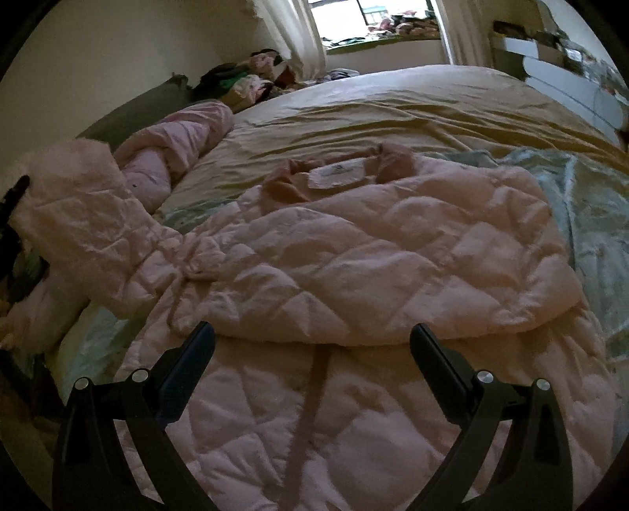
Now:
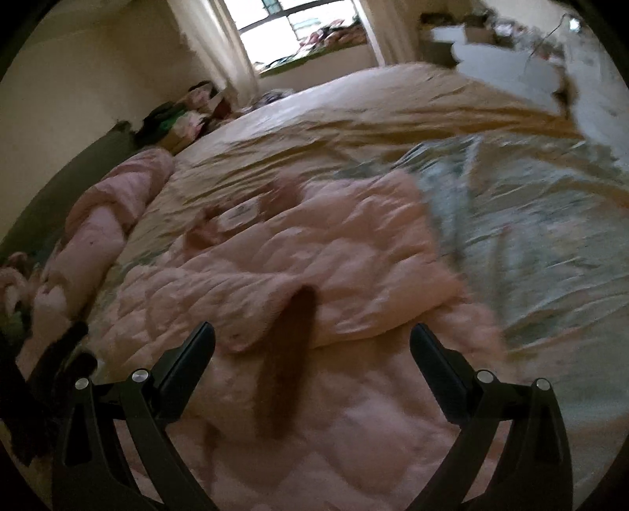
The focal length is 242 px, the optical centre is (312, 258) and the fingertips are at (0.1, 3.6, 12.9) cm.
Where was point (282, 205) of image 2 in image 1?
[398, 172]
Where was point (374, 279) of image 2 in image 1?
[524, 271]
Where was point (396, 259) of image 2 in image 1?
[540, 256]
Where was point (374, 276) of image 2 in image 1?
[524, 268]
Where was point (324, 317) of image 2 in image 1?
[483, 304]
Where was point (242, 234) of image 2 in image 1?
[356, 192]
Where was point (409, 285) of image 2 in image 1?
[560, 283]
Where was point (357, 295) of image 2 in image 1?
[511, 286]
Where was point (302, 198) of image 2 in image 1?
[418, 171]
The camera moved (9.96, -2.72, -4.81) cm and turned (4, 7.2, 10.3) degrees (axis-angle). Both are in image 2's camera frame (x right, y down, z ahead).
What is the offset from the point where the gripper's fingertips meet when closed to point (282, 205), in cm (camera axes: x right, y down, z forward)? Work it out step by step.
Same point in image 1: (398, 172)
Lens distortion: too large to triangulate
Estimated depth: about 35.2 cm
Right of the camera: about -4.4 cm
Down from the camera: about -7.9 cm
Offset = (right, down, depth) - fingertips = (-4.4, -7.9, 35.2) - (0.1, 3.6, 12.9) = (-4.5, -11.5, 22.3) cm
Would closing now pinch that exact spot? no
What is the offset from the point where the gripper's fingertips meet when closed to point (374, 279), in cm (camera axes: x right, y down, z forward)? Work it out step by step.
Same point in image 1: (524, 271)
Lens distortion: too large to triangulate
Estimated depth: about 20.7 cm
Right of the camera = (x - centre x) * depth / focal length = (374 - 312) * 20.7 / 242 = 5.3 cm
Down from the camera = (y - centre y) * depth / focal length = (279 - 258) * 20.7 / 242 = 1.8 cm
Offset = (right, down, depth) - fingertips = (5.3, 1.8, 20.7) - (0.1, 3.6, 12.9) = (5.2, -1.8, 7.8) cm
Would closing now pinch that exact spot? no
